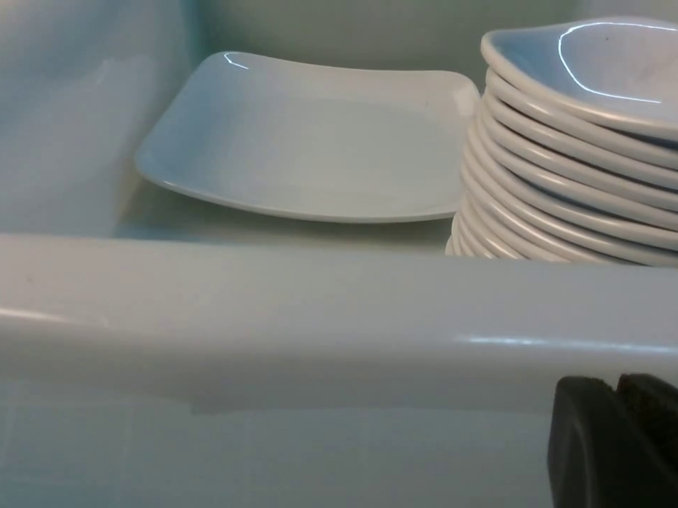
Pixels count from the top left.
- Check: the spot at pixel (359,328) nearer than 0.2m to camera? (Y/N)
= Y.
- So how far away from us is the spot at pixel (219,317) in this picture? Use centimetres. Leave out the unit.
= 12.0
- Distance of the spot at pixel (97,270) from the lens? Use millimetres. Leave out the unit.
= 127
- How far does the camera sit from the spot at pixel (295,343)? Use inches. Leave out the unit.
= 4.6
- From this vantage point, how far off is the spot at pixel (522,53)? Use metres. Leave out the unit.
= 0.235
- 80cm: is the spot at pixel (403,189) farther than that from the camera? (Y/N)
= N.
